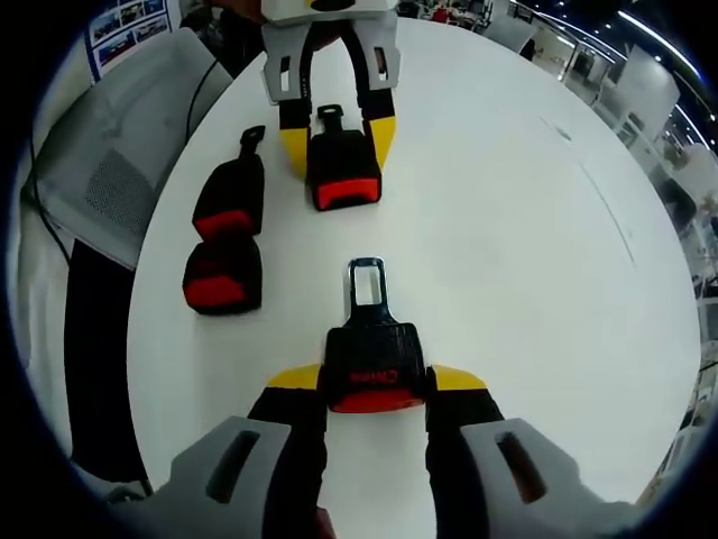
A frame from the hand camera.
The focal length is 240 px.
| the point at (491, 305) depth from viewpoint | 154 mm |
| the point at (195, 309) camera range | 125 mm |
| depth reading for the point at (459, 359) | 137 mm |
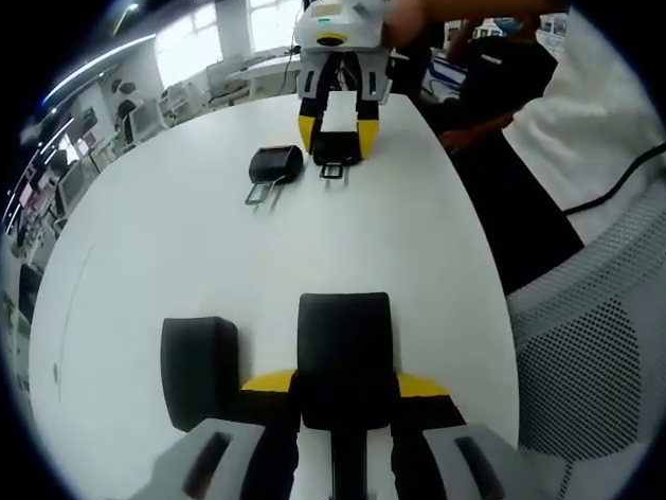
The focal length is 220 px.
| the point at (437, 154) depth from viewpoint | 255 mm |
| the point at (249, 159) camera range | 256 mm |
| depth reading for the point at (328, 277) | 158 mm |
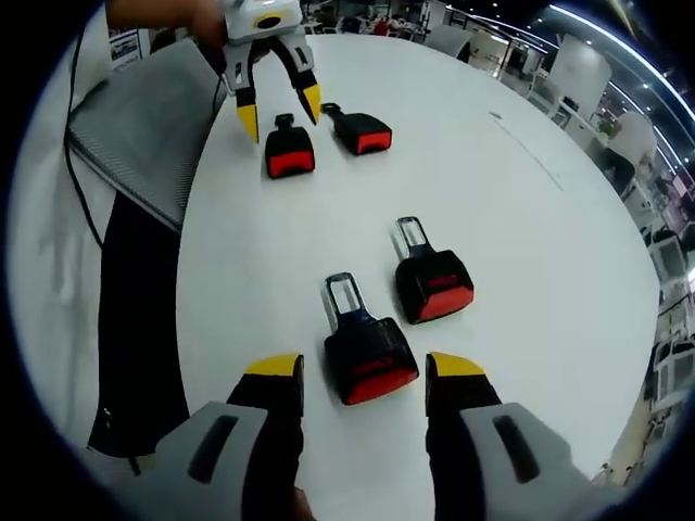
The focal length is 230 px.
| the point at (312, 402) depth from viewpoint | 133 mm |
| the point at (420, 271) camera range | 159 mm |
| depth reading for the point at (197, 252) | 180 mm |
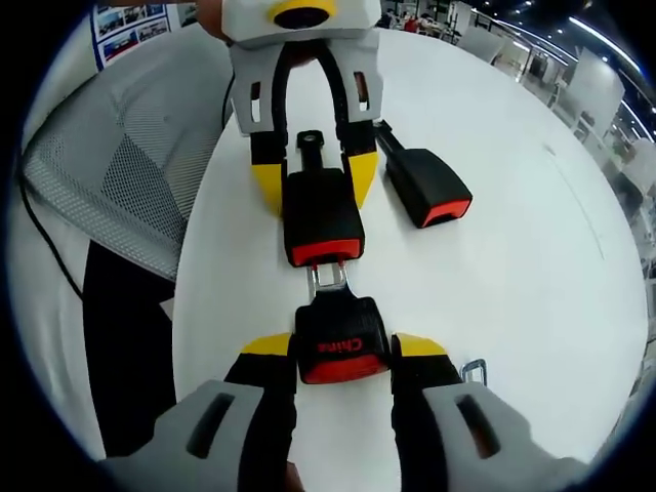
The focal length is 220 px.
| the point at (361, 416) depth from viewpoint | 102 mm |
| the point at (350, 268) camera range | 151 mm |
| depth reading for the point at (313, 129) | 227 mm |
